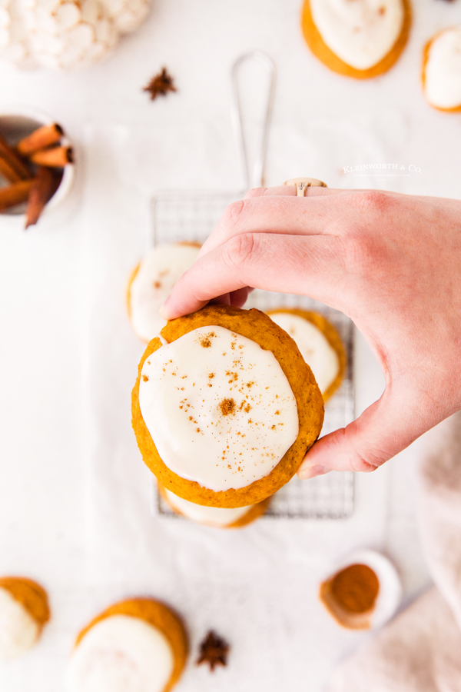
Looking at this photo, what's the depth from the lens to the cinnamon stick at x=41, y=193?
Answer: about 447 millimeters
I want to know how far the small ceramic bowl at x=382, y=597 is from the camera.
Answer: about 469 millimeters
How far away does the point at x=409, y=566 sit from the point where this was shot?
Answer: about 475 millimeters
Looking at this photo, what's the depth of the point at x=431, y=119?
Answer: about 470 millimeters
